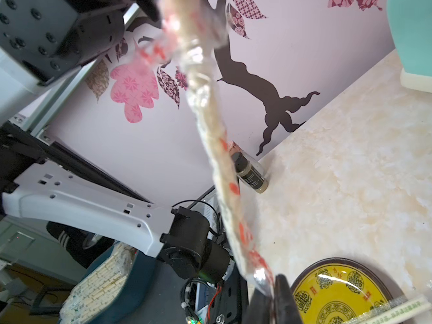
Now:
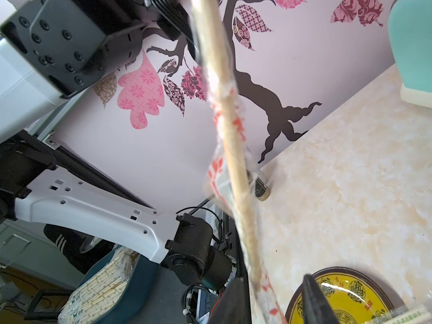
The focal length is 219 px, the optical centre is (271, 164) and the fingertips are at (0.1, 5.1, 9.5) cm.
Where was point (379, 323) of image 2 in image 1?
[378, 313]
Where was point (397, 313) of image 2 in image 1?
[396, 303]
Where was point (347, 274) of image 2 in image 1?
[345, 265]
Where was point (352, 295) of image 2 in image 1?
[351, 286]
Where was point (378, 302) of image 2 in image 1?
[377, 293]
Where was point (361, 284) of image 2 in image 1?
[360, 274]
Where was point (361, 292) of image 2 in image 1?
[359, 283]
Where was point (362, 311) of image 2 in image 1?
[361, 301]
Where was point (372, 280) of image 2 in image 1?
[370, 271]
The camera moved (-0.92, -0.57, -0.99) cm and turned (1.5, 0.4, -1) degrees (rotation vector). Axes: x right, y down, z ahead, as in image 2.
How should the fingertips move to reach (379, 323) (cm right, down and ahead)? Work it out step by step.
Same point in image 1: (378, 313)
Lens distortion: small
With the camera's turn undone = (378, 313) rotated by (-1.5, -0.4, 1) degrees = (375, 323)
Disparity in x = 375 - 379 = -4 px, too small to triangulate
Estimated depth ≈ 23.9 cm
Right of the camera ≈ 11.8 cm
Down from the camera ≈ 16.1 cm
Offset = (right, down, depth) - fingertips = (11.8, 16.1, 23.9) - (0.1, 5.1, 9.5) = (11.7, 11.0, 14.4) cm
Between the fingers? no
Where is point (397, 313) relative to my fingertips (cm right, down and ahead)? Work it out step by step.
Same point in image 1: (396, 303)
Lens distortion: small
With the camera's turn undone = (396, 303) rotated by (-1.5, -0.4, 1) degrees = (394, 313)
Disparity in x = 394 - 397 = -3 px, too small to triangulate
Estimated depth ≈ 23.7 cm
Right of the camera ≈ 13.6 cm
Down from the camera ≈ 15.0 cm
Offset = (right, down, depth) - fingertips = (13.6, 15.0, 23.7) - (0.1, 5.1, 9.5) = (13.5, 9.9, 14.2) cm
Between the fingers? no
